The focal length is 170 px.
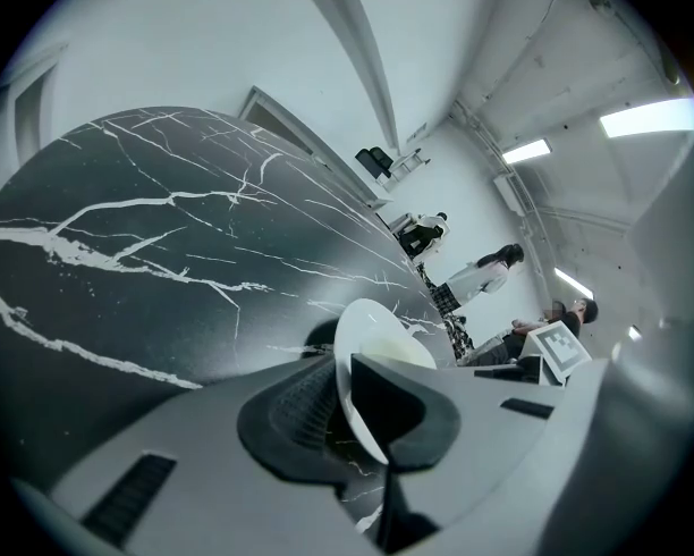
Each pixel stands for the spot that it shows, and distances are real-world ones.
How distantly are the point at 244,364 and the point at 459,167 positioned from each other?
4.896 m

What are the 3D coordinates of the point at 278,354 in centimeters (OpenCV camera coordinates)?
(-4.4, 4.9, 10.0)

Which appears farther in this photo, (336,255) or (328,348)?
(336,255)

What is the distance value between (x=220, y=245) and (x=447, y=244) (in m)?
4.659

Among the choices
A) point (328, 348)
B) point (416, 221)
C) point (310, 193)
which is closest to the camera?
point (328, 348)

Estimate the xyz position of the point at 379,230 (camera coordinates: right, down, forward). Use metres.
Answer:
(0.094, -0.136, 0.481)

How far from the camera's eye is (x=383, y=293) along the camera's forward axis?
0.265 meters

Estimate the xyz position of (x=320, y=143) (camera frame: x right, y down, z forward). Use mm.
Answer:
(-117, -603, 644)

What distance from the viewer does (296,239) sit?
0.179 meters

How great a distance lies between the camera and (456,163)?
3184 millimetres

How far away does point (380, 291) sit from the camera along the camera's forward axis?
0.260 metres

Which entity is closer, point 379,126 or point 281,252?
point 281,252

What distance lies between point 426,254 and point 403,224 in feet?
3.127

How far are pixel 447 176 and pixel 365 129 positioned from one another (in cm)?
268.8

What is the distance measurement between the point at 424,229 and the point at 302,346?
2.949m

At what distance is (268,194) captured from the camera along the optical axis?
18.7cm

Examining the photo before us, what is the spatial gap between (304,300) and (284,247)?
56 mm

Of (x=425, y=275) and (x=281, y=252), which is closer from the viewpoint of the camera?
(x=281, y=252)

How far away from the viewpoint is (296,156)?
35.6 centimetres

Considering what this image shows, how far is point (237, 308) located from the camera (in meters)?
0.097

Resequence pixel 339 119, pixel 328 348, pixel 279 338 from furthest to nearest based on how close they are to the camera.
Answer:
1. pixel 339 119
2. pixel 328 348
3. pixel 279 338

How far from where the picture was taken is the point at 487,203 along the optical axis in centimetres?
325.9

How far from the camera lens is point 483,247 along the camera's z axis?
3580 millimetres
